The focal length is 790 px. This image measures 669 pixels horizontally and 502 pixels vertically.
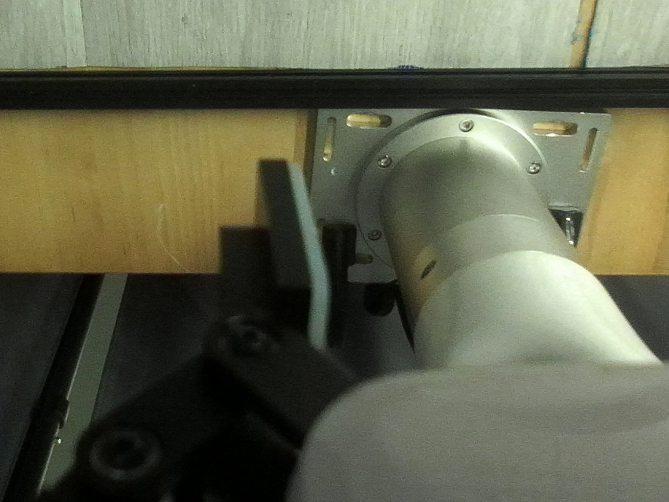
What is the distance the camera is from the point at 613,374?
0.291ft

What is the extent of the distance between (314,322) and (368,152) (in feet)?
1.342

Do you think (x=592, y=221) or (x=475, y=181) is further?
(x=592, y=221)

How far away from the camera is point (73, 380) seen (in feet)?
2.389

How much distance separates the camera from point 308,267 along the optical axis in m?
0.117

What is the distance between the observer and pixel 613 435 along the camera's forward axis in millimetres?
81

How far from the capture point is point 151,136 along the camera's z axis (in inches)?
19.86

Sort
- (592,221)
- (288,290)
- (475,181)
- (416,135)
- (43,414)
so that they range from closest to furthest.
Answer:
1. (288,290)
2. (475,181)
3. (416,135)
4. (592,221)
5. (43,414)

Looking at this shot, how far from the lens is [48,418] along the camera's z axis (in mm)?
679

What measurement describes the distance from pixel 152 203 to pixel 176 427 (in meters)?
0.444

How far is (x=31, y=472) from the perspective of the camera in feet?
2.085

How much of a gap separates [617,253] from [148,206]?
327 millimetres

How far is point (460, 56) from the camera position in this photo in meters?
0.498

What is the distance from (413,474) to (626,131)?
0.503m

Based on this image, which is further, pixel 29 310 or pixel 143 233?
pixel 29 310

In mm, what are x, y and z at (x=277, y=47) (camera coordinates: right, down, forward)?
(-35, -126, 482)

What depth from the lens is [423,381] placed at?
8.6cm

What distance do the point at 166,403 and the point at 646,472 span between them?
0.182 feet

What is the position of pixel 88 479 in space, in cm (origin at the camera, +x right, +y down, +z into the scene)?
(-2.9, 2.7, 9.3)

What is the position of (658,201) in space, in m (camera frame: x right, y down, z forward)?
(0.212, -0.035, 0.566)

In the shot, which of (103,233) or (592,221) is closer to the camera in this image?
(103,233)

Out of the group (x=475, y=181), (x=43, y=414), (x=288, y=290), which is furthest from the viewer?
(x=43, y=414)

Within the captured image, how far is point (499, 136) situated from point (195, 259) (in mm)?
218
